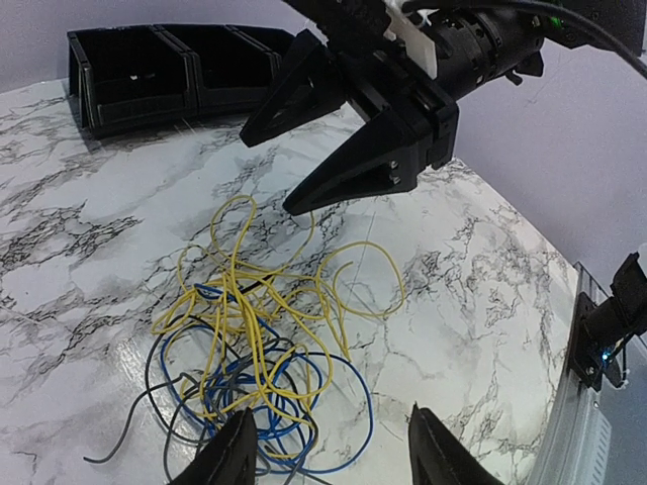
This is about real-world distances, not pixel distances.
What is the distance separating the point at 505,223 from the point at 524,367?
10.70 inches

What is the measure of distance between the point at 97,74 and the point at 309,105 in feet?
1.151

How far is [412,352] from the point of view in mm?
268

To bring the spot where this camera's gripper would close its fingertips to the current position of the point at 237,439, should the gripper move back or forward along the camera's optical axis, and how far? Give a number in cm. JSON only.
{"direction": "back", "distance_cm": 1.8}

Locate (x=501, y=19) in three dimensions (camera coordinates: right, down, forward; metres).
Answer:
(0.104, -0.139, 0.156)

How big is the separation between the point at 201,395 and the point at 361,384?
11.1cm

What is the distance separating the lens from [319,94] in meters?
0.207

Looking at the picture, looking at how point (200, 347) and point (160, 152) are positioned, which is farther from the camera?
point (160, 152)

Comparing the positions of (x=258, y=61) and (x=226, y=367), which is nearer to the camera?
(x=226, y=367)

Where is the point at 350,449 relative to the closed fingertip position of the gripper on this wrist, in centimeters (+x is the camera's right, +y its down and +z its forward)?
(1.2, 7.7, 10.3)

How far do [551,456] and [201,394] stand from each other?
1.038 feet

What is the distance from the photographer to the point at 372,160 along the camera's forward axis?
15.7 cm

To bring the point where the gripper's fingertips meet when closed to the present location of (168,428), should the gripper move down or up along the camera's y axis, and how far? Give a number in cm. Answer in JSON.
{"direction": "down", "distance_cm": 5.0}

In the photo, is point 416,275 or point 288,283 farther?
point 416,275

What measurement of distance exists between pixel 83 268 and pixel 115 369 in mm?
82

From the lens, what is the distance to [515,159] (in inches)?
22.79

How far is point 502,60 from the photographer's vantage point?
0.168m

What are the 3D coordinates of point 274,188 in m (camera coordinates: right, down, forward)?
(-0.056, -0.062, 0.338)

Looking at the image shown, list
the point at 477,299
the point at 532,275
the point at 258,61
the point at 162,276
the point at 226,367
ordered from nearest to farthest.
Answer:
the point at 226,367, the point at 162,276, the point at 477,299, the point at 258,61, the point at 532,275

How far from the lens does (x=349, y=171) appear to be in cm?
16.4

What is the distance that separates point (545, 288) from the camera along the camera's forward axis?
42.4 centimetres

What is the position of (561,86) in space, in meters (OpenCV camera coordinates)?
(0.418, -0.294, 0.470)

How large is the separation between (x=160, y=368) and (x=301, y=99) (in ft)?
0.642

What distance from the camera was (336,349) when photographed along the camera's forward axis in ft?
0.802

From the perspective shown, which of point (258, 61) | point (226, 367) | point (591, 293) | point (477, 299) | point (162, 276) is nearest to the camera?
point (226, 367)

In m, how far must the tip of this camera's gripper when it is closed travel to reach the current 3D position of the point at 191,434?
0.123

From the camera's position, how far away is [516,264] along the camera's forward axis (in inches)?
16.97
